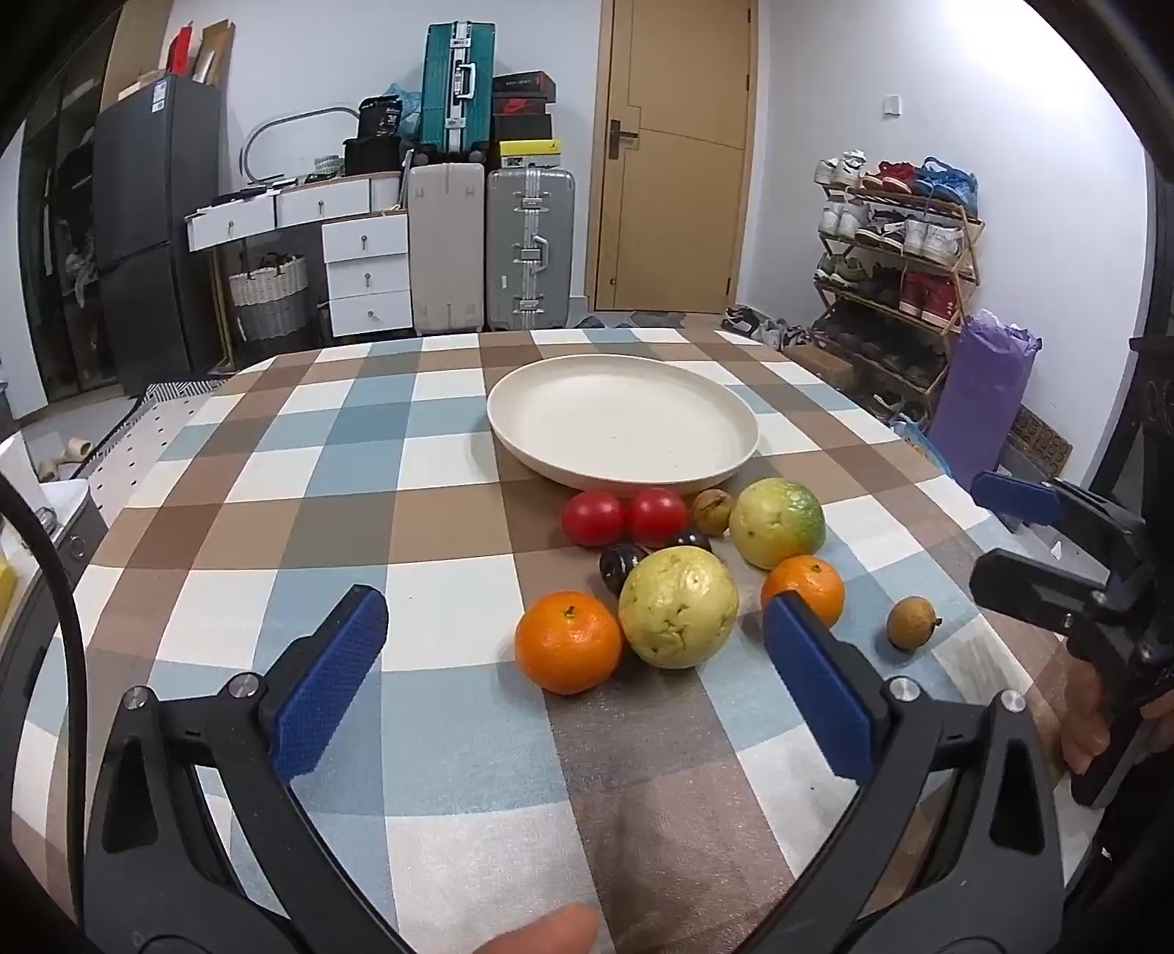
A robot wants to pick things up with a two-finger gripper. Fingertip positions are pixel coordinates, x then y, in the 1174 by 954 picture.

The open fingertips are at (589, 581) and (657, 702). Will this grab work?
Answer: Yes

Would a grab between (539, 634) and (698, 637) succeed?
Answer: No

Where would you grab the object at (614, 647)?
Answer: [[620, 567], [638, 704]]

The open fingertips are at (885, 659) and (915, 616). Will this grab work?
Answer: Yes

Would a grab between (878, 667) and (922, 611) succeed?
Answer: Yes

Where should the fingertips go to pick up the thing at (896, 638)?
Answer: [[858, 625], [944, 640]]

